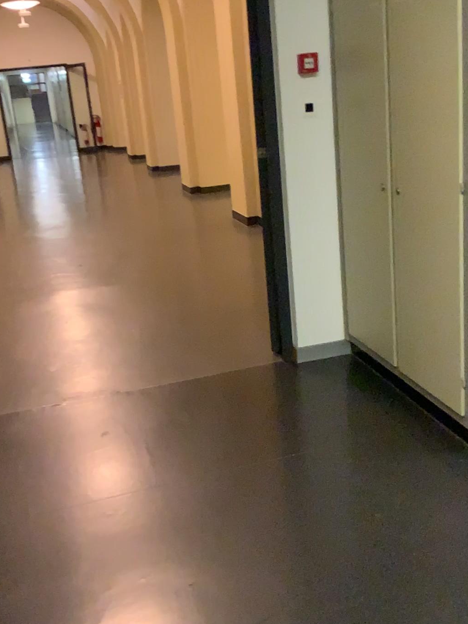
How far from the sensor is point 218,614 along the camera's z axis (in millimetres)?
2093

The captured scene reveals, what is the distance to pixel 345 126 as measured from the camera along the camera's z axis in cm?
330

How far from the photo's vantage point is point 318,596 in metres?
2.13

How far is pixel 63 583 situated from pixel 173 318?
251 centimetres

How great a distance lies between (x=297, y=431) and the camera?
3.10 meters

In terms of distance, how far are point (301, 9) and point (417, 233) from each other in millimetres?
1233

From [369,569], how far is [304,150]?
204cm

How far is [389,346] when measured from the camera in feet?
10.7

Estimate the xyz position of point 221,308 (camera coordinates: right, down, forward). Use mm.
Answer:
(-80, -24, 4755)

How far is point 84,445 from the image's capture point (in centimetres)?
313

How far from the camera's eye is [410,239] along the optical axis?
2.88 m

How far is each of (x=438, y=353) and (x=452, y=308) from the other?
237 mm

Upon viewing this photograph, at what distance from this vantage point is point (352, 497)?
259 centimetres

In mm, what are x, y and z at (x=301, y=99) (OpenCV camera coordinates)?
(320, -1020, 3447)

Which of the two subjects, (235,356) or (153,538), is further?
(235,356)

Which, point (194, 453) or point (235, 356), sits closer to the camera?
point (194, 453)

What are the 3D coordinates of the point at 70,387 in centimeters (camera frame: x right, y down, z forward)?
(-84, 39, 375)

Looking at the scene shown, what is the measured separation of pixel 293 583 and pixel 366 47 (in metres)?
2.11

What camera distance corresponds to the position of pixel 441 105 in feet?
8.29

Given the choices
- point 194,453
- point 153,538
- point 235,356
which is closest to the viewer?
point 153,538

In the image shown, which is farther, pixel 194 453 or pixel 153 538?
pixel 194 453

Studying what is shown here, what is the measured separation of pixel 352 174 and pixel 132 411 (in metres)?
1.50

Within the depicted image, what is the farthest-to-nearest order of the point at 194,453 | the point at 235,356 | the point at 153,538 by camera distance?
the point at 235,356
the point at 194,453
the point at 153,538
